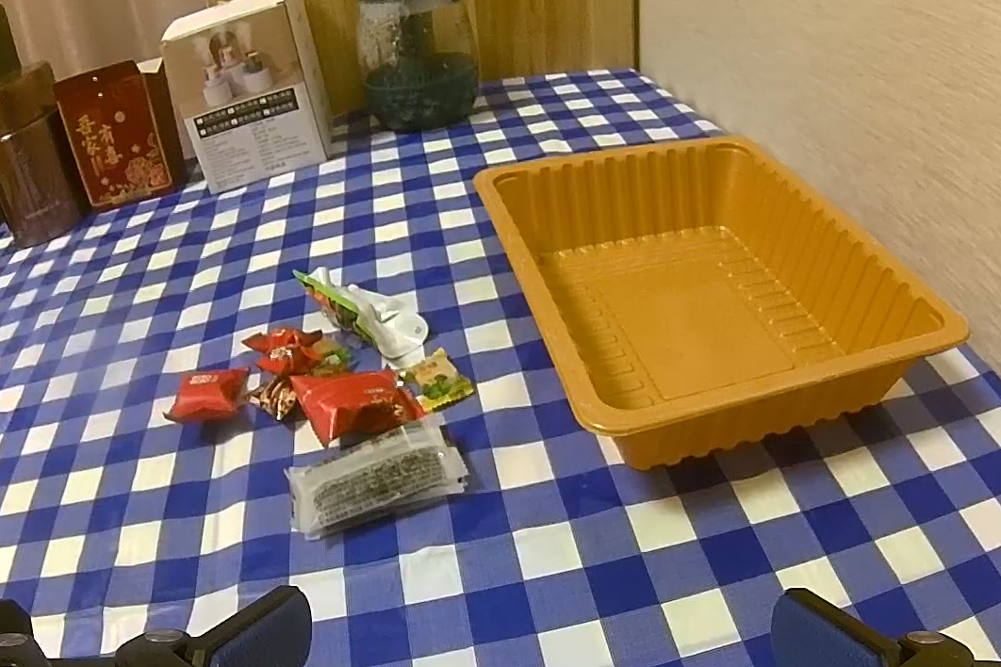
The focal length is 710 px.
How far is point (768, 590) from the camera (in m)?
0.292
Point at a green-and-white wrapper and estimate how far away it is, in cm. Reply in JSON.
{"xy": [365, 317], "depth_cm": 42.5}
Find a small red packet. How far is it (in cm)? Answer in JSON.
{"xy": [209, 394], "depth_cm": 38.6}
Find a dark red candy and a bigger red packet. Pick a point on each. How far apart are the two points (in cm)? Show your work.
Dark red candy: pixel (281, 350), depth ≈ 39.2 cm
Bigger red packet: pixel (354, 409), depth ≈ 35.8 cm
Gap across the image ≈ 6.6 cm
Depth gap = 39.2 - 35.8 = 3.4 cm
Total distance = √(gap across the image² + depth gap²) = √(6.6² + 3.4²) = 7.4 cm
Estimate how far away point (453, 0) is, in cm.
61.2
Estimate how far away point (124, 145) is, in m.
0.611
